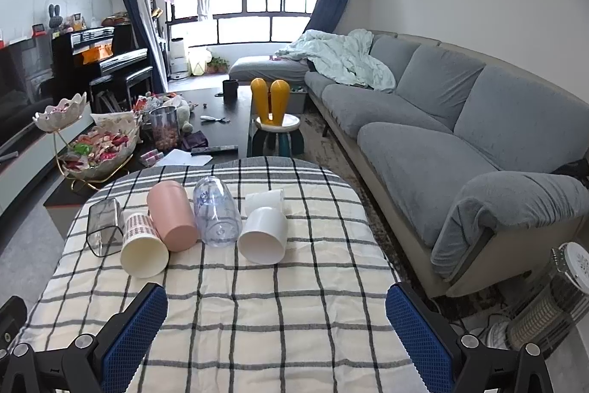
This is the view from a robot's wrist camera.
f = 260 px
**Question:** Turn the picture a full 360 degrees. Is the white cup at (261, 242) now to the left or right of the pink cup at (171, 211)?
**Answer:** Right

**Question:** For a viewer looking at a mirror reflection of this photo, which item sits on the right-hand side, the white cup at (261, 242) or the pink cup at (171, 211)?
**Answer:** The pink cup

